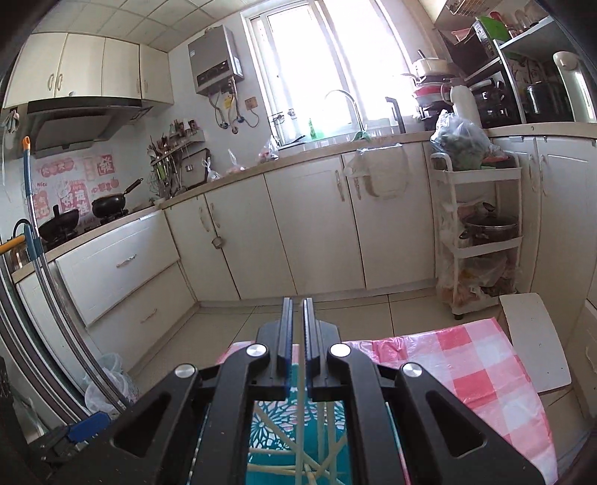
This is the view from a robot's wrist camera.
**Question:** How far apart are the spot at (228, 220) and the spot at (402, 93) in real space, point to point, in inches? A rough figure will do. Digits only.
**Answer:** 56

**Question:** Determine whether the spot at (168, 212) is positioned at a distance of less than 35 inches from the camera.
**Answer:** No

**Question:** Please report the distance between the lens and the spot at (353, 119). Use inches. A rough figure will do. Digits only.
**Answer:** 53

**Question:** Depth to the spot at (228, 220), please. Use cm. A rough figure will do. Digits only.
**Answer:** 116

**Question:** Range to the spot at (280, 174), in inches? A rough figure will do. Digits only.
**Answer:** 40

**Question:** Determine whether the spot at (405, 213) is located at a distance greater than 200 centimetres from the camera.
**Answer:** No

